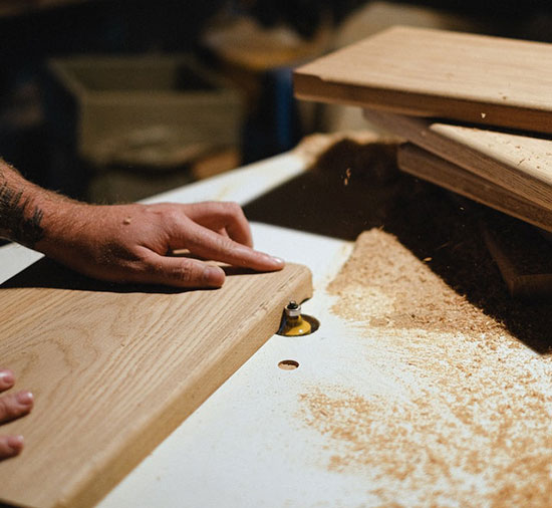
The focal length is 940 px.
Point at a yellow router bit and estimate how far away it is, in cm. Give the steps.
Position in the image: (294, 321)
Opposite edges: (291, 300), (297, 335)
Size in the image = √((297 - 291)² + (335 - 300)²) = 36 px
Actual size ≈ 2.6 cm
Distance = focal length · actual size / size in the image = 940 · 2.6 / 36 = 67.9 cm
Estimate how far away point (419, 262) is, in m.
0.762
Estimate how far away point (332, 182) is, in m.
0.951
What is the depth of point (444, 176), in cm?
78.8
